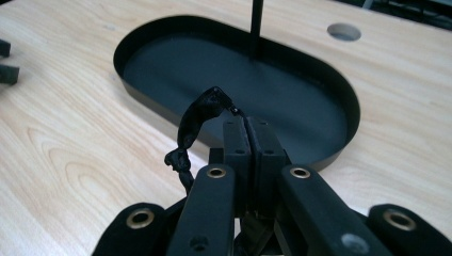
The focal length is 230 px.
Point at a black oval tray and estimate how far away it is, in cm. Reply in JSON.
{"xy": [182, 56], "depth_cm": 32.0}
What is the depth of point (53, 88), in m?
0.294
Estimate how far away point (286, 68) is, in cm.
29.5
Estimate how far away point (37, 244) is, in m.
0.186
